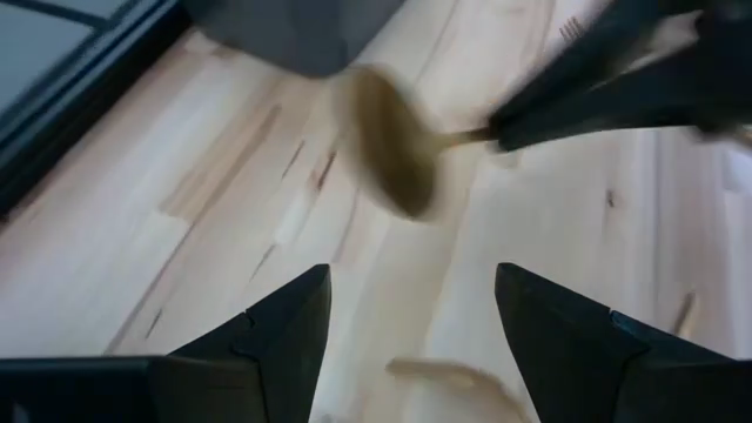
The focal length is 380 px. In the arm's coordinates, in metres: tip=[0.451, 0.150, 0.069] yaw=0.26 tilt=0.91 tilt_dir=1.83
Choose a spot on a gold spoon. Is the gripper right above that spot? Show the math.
Gold spoon: at (395, 146)
Where the gripper would land: (402, 340)
Gap right in the picture ≈ -0.005 m
Gap up in the picture ≈ 0.043 m
Picture right, in the arm's axes = (cos(yaw), sin(yaw)) = (cos(0.26), sin(0.26)) = (0.966, 0.257)
Picture up, in the arm's axes = (-sin(yaw), cos(yaw)) = (-0.257, 0.966)
Move = gap right × picture right + gap up × picture up = -0.005 × (0.966, 0.257) + 0.043 × (-0.257, 0.966) = (-0.016, 0.040) m
New position = tip + move = (0.451, 0.150) + (-0.016, 0.040) = (0.435, 0.190) m
Length of the move = √((-0.016)² + 0.040²) = 0.043 m
Lined up (within 0.02 m)? 0.043 ≥ 0.02, so no
